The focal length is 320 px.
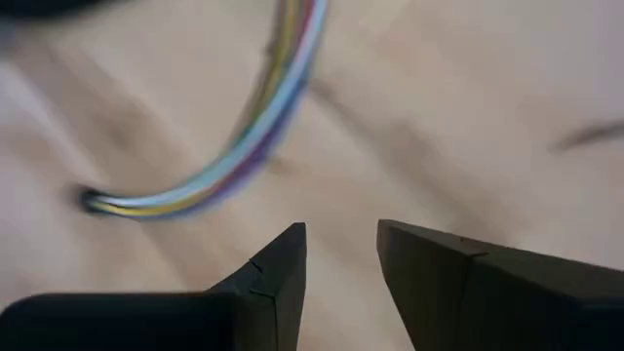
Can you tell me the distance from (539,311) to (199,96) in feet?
0.776

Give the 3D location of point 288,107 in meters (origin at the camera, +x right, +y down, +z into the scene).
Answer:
(-0.017, -0.048, 0.215)

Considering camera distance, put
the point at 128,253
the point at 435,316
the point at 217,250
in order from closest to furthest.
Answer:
the point at 435,316
the point at 217,250
the point at 128,253

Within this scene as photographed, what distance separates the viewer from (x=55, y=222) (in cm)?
27.7

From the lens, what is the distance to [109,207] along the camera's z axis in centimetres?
26.0

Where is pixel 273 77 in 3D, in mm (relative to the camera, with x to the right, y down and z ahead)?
(-28, -69, 217)

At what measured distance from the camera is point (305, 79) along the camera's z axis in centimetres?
21.1

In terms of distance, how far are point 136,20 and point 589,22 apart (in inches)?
11.95

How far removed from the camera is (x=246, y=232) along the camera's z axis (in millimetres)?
226

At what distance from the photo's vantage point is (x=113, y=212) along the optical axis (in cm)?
25.9

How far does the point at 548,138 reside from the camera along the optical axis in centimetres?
17.4

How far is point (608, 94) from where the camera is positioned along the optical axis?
0.545 ft

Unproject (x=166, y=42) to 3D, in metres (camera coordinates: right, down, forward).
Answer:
(-0.114, -0.104, 0.240)

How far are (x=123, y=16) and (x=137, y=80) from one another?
55 millimetres

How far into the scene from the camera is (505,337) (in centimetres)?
5.2

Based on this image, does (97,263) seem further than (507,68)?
Yes

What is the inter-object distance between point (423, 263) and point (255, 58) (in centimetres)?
19.0

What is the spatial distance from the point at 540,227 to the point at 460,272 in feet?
0.496

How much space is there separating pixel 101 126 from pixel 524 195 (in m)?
0.313

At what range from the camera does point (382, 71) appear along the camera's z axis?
19.8 centimetres

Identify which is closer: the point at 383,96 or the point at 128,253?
the point at 383,96

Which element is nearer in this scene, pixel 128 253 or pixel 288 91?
pixel 288 91

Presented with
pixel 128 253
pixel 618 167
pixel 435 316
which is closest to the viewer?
pixel 435 316
